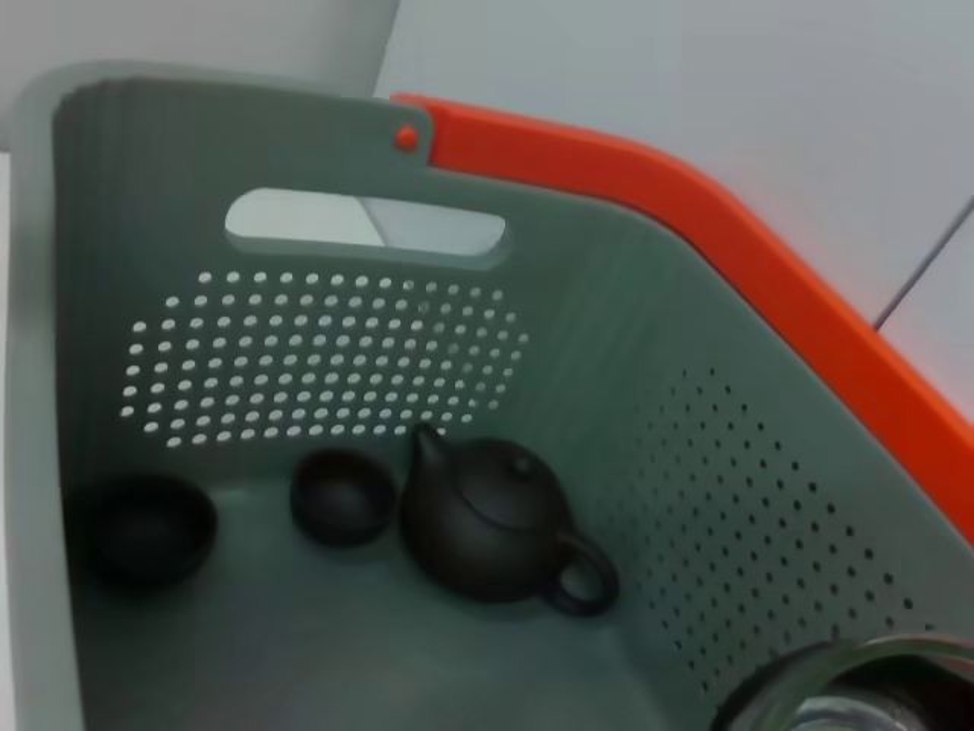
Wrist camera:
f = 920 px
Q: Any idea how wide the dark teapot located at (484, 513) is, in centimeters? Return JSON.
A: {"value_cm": 8.7}
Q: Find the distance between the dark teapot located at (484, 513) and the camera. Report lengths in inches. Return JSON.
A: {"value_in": 15.5}
